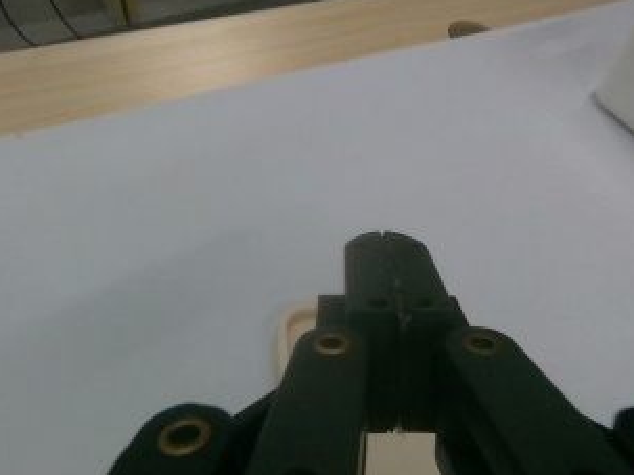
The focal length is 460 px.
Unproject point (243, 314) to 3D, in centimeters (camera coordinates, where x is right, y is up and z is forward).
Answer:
(-3.2, -3.5, 20.4)

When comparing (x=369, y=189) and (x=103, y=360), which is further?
(x=369, y=189)

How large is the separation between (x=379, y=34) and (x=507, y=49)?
0.334 ft

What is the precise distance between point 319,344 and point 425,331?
0.065 ft

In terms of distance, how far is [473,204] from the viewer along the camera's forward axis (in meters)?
0.26

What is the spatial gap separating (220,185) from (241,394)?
0.358ft

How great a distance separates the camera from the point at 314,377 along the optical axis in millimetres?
63

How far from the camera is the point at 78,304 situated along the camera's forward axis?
0.20 metres

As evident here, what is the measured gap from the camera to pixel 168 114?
0.26 m

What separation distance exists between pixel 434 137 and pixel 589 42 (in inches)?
8.01

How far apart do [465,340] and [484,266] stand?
17.5 centimetres

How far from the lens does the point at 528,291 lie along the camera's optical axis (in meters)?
0.23

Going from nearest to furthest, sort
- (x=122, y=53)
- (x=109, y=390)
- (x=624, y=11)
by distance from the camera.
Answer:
(x=109, y=390) → (x=122, y=53) → (x=624, y=11)

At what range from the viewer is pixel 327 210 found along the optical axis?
24.2 cm

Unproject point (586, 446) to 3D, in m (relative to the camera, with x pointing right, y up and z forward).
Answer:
(0.031, -0.024, 0.051)

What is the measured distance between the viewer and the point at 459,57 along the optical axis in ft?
1.10

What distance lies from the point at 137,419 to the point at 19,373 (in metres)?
0.05

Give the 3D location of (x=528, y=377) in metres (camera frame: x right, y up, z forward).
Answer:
(0.030, -0.020, 0.064)

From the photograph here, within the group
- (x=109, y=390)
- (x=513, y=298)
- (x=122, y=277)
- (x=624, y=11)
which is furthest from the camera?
(x=624, y=11)

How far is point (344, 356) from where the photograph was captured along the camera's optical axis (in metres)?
0.07

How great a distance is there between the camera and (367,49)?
358mm

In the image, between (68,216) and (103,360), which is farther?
(68,216)

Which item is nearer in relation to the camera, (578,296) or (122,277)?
(122,277)
